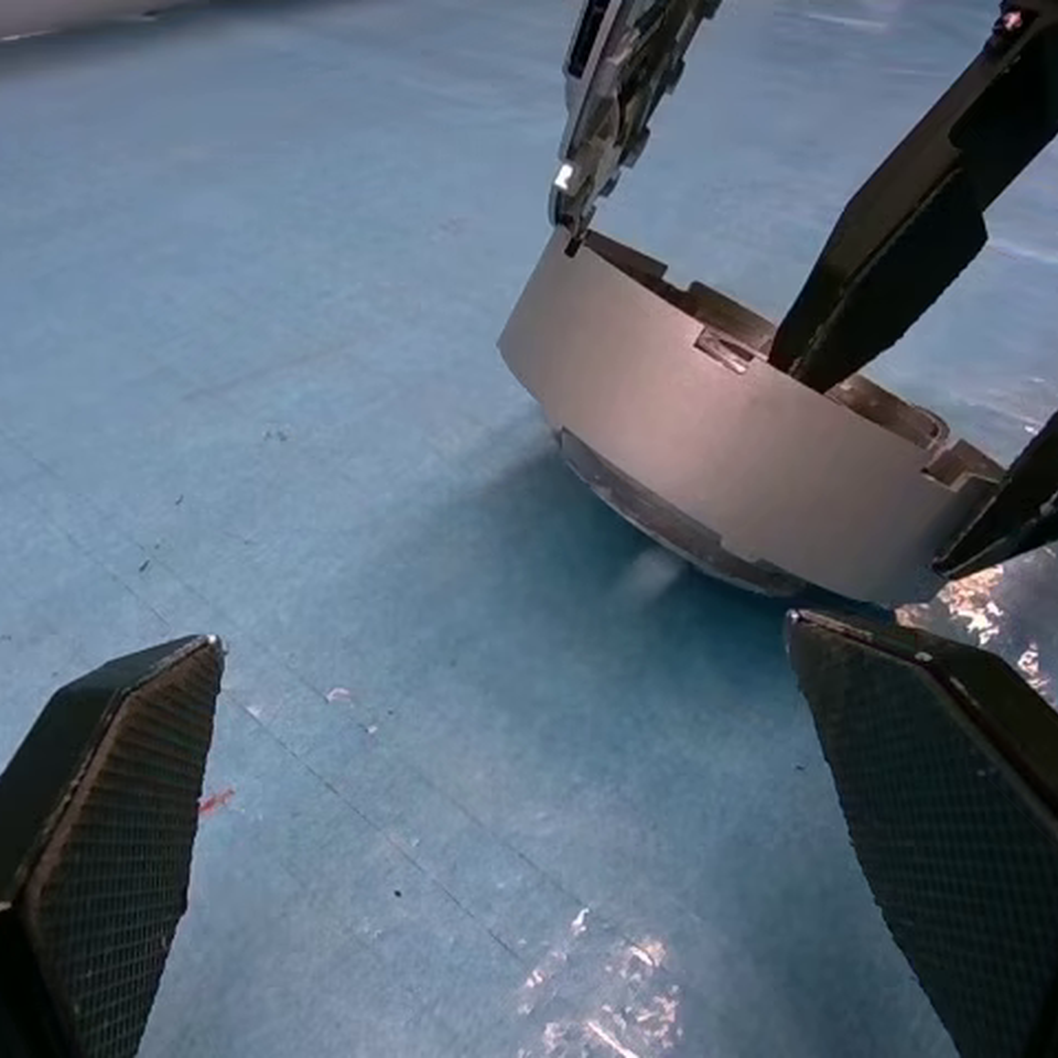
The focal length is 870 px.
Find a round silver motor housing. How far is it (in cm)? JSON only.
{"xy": [785, 486], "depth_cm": 12.6}
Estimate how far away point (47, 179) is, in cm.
33.6
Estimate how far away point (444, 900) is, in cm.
12.4
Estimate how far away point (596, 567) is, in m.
0.175
